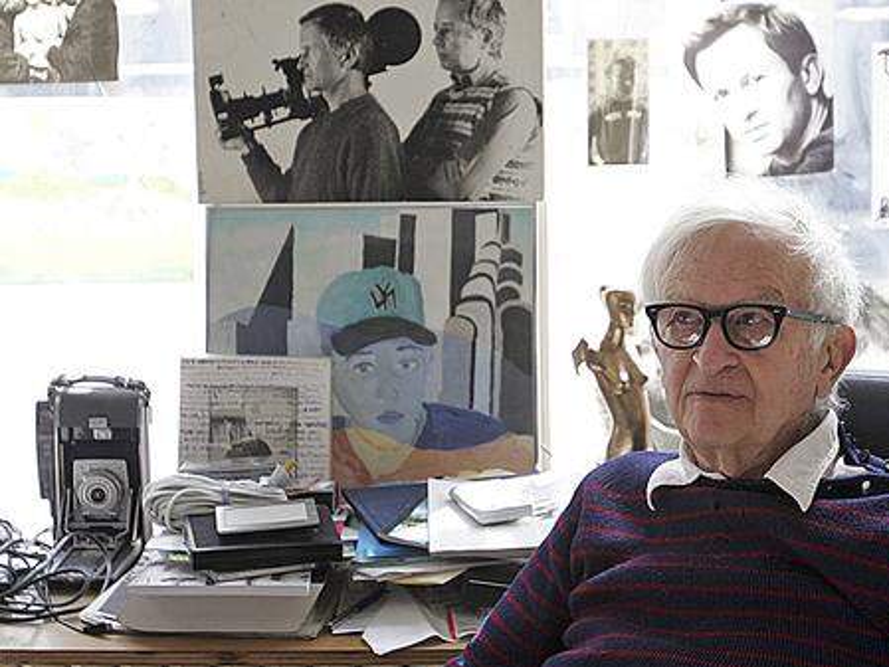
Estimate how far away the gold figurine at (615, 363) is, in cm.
237.9
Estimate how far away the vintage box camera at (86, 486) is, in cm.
229.7
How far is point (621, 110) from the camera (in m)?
2.51
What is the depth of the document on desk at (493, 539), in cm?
216.4
